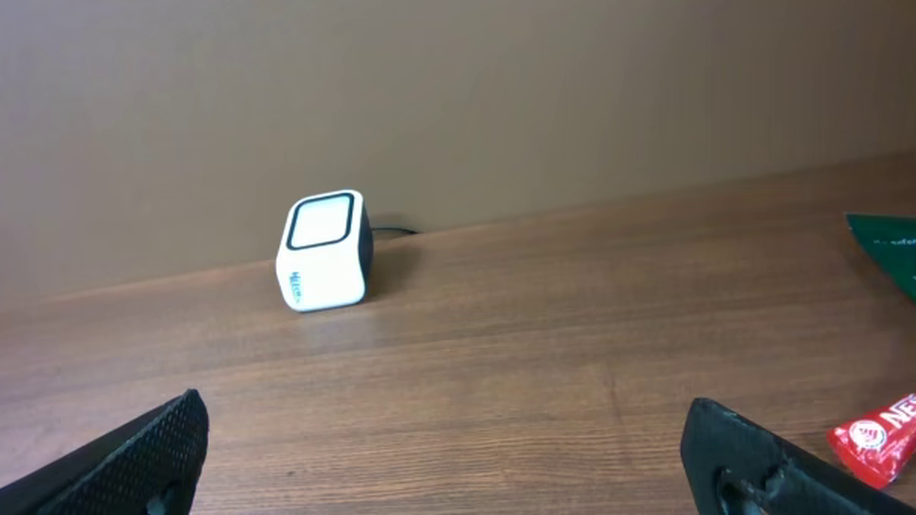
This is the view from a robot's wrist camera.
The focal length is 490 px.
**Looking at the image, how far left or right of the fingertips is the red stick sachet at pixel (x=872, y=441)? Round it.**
23 centimeters right

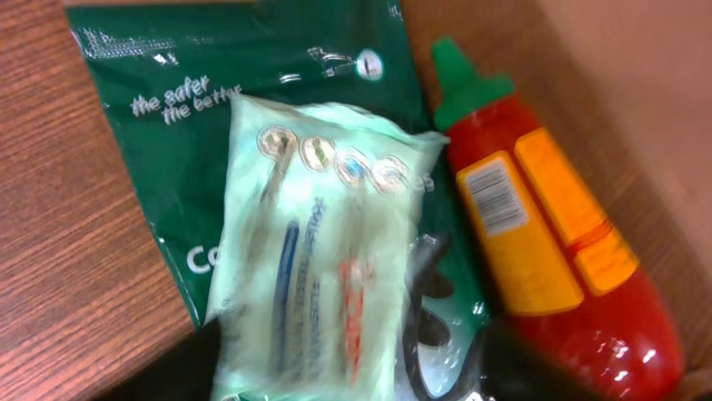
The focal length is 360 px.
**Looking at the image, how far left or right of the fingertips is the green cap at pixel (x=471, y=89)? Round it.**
6 centimeters right

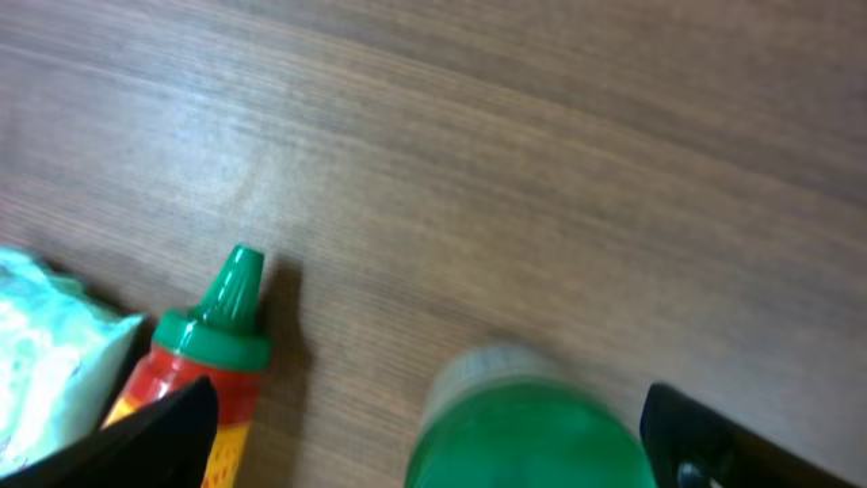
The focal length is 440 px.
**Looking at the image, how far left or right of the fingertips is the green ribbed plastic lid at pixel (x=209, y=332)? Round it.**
8 centimeters left

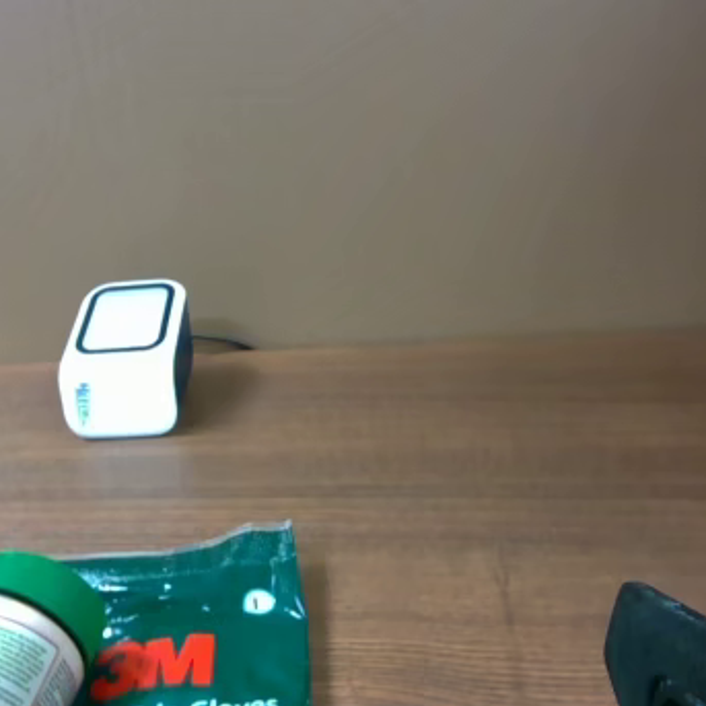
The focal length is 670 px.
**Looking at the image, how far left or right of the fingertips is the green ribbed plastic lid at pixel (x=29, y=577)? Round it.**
11 centimeters left

